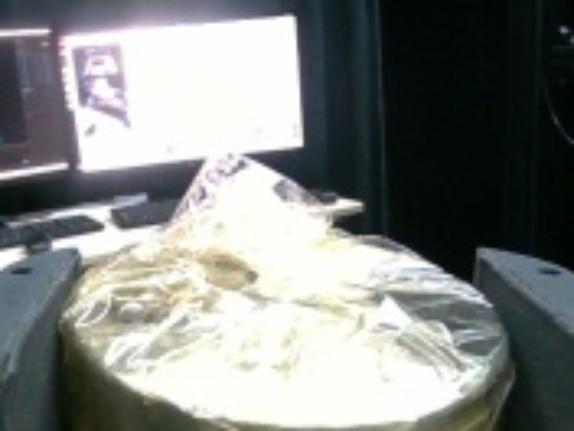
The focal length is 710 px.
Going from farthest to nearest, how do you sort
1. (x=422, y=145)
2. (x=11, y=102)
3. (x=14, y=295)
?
1. (x=11, y=102)
2. (x=422, y=145)
3. (x=14, y=295)

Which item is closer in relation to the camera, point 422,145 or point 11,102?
point 422,145

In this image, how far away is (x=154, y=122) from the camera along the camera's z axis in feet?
6.811

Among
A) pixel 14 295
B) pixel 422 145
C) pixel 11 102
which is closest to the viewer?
pixel 14 295

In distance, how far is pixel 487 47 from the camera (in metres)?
1.417

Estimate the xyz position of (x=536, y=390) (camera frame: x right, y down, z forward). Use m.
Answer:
(0.030, 0.021, 0.089)

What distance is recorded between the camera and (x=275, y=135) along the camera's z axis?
7.001ft

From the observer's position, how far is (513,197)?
4.885ft

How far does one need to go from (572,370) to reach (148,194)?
2181 millimetres

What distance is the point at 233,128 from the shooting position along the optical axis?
211.4 cm

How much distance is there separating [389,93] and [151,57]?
3.287 feet

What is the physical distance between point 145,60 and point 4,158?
487 mm

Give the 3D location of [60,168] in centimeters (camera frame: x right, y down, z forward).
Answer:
(-66.3, -13.9, 201.9)

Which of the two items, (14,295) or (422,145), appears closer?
(14,295)

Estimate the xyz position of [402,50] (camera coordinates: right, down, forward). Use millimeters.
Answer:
(192, -279, 1260)

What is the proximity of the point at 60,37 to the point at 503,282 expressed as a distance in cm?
207.0

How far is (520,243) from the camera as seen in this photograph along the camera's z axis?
4.892 feet

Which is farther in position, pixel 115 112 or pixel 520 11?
pixel 115 112

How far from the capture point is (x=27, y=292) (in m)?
0.085

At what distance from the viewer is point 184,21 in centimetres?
203.7

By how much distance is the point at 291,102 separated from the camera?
2122 mm

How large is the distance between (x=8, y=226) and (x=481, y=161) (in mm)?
1213

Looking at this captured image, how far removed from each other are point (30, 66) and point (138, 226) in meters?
0.567
